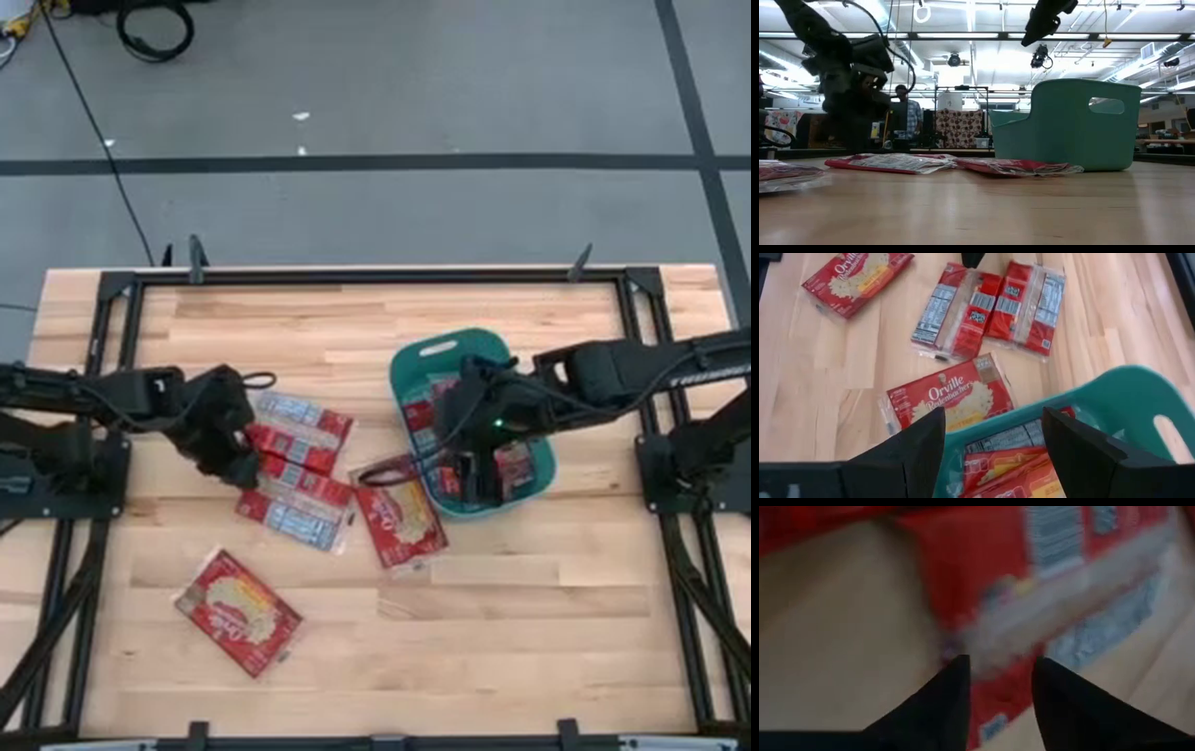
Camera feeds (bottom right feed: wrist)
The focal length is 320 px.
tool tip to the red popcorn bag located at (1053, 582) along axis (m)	0.027
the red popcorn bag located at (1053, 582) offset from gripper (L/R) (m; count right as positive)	0.021
